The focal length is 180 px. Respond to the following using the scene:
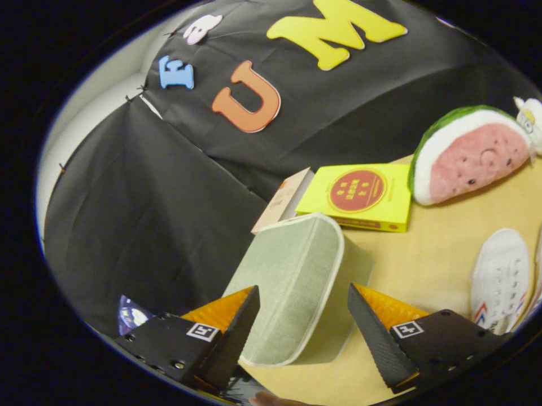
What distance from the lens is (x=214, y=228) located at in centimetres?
92.3

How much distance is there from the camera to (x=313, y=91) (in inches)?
16.75

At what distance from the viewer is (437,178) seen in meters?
0.199

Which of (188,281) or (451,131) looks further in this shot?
(188,281)

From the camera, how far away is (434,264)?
0.570 ft

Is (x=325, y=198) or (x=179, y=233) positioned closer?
(x=325, y=198)

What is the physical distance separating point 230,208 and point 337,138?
66.4 cm

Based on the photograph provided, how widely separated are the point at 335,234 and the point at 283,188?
1.356 feet

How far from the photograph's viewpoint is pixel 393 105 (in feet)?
1.081

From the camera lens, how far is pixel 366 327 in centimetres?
7.8

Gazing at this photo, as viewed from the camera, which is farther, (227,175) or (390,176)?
(227,175)

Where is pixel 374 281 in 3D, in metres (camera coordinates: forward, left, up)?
(0.251, -0.172, -0.160)

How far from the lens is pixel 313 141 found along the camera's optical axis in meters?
0.580

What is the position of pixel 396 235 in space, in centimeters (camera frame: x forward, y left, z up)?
(27.9, -23.4, -7.2)

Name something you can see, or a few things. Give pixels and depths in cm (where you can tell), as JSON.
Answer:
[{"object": "storage box", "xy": [294, 287], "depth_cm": 18.5}, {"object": "tabletop", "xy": [438, 265], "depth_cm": 16.7}, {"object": "small white plush", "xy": [540, 124]}, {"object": "yellow carton", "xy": [362, 195], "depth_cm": 34.7}, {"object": "watermelon-slice plush", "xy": [469, 155]}, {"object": "thin tan booklet", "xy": [280, 200], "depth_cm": 57.4}]

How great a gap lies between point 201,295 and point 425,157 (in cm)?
115.1

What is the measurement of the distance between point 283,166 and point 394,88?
0.537m

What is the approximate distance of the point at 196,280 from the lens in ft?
2.819
